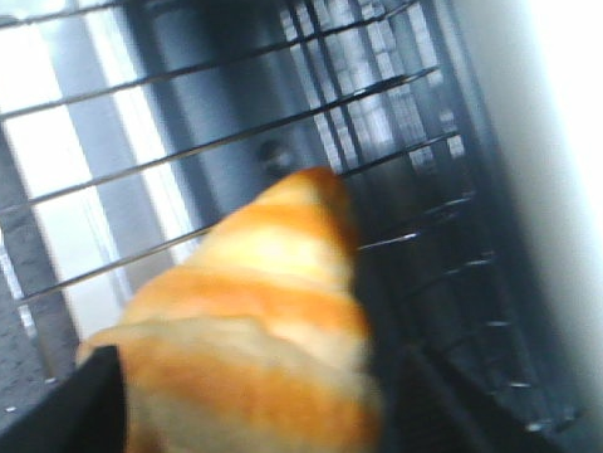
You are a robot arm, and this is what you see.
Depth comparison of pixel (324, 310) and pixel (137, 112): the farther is pixel (137, 112).
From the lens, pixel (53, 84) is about 20 cm away.
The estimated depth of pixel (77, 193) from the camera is 20 cm.
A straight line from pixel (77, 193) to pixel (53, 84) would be 4 cm long.
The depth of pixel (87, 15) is 21 cm.
